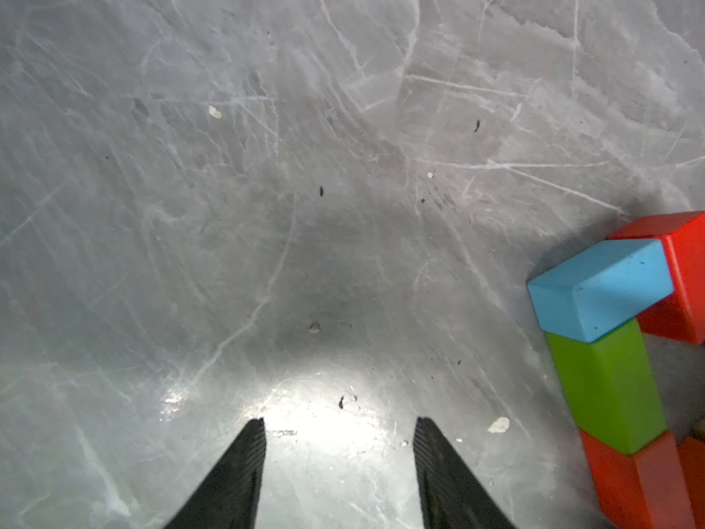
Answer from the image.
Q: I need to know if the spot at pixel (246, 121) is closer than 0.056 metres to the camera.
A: No.
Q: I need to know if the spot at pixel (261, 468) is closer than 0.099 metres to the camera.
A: Yes.
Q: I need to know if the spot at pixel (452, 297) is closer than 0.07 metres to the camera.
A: No.
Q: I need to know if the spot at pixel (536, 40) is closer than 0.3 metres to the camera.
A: Yes.
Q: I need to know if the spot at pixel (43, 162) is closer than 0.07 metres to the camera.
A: No.
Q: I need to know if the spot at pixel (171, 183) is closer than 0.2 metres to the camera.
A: Yes.
